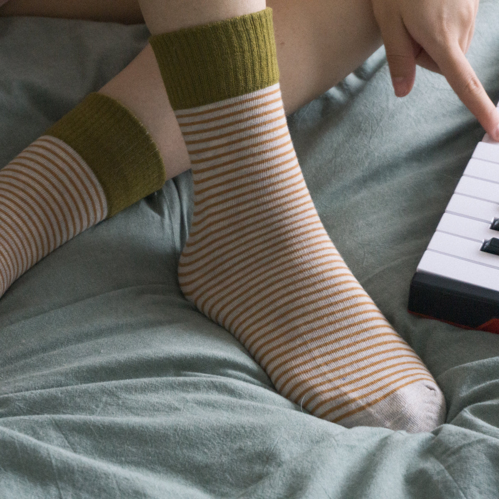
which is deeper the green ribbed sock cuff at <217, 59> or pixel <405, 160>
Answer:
Pixel <405, 160> sits farther back.
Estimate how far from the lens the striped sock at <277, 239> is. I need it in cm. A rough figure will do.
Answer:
I'd say 62 centimetres.
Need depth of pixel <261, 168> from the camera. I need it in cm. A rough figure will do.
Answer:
Depth: 61 centimetres.
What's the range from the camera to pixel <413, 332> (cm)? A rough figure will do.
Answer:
The depth is 61 centimetres.
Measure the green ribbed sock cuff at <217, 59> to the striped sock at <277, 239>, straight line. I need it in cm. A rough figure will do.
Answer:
Looks like 13 centimetres.
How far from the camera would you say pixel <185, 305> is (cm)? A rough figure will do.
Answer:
Roughly 65 centimetres from the viewpoint.
